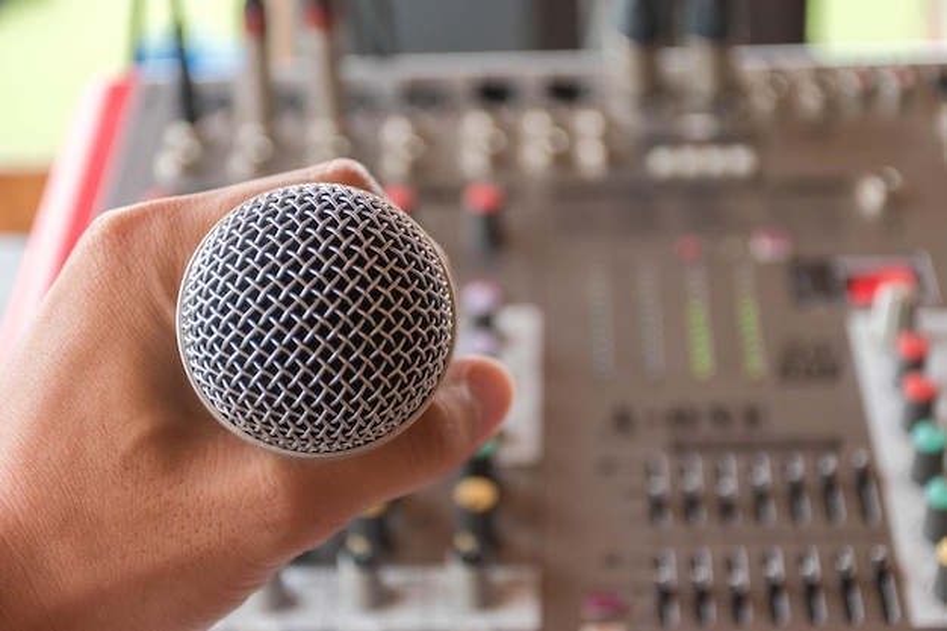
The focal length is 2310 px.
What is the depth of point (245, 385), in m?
0.422
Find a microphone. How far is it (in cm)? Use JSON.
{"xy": [316, 320], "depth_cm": 41.8}
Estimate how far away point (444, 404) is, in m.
0.454
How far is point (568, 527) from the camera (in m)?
0.586
